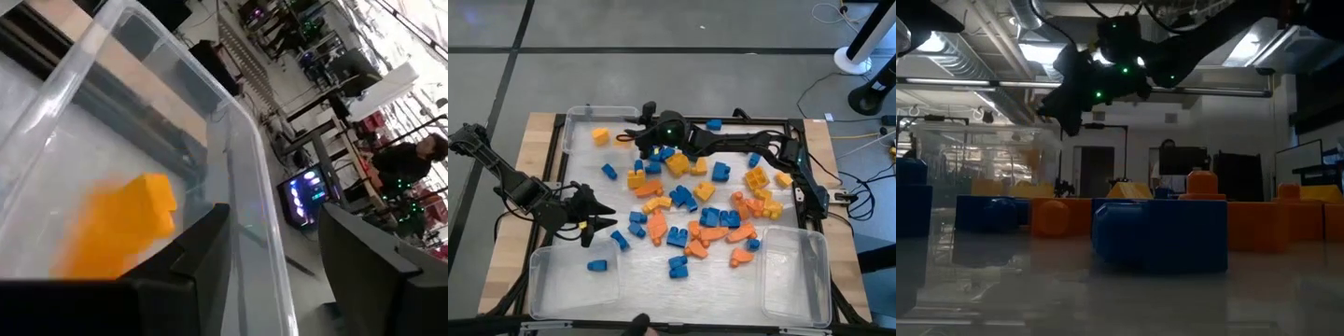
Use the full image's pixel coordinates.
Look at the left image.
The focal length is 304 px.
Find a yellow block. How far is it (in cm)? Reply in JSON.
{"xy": [122, 224], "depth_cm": 28.5}
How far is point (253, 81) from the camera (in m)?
3.976
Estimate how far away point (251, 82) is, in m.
3.893
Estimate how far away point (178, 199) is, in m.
0.405
